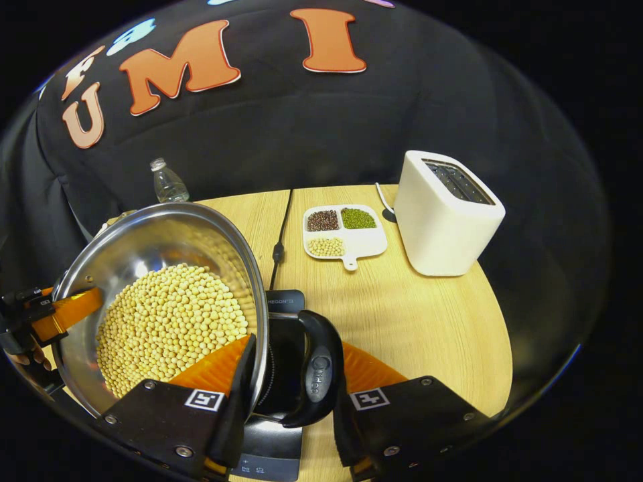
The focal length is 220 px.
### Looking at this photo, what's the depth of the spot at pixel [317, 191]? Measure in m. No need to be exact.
0.51

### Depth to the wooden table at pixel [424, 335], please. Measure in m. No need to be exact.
0.25

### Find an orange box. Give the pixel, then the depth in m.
not in this picture

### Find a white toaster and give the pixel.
[447, 211]

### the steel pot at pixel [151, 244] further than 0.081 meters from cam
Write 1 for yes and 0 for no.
1

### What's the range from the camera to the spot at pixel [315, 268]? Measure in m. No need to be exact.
0.34

